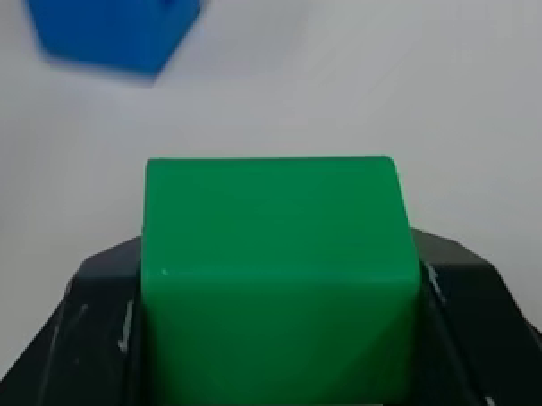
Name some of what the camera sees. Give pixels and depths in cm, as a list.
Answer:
- green block (279, 278): 7.3 cm

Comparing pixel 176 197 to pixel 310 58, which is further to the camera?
pixel 310 58

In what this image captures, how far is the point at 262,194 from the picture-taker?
0.08 m

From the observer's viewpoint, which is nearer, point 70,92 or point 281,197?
point 281,197

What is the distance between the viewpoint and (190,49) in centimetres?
15.9

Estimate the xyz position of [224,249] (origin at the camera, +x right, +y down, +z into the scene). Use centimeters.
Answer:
(-0.5, 0.5, 7.5)

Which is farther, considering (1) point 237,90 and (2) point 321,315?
(1) point 237,90

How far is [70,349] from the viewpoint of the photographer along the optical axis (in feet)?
0.21

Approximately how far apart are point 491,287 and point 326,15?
10.5cm

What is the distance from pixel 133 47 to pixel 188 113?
0.066 feet

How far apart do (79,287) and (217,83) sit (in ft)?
0.28

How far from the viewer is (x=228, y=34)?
6.36 inches

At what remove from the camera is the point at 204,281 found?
0.237 feet

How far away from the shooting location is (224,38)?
6.32 inches

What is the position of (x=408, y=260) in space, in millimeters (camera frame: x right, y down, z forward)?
(14, 6, 76)

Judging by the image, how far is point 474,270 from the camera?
76mm

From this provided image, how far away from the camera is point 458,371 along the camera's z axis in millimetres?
66
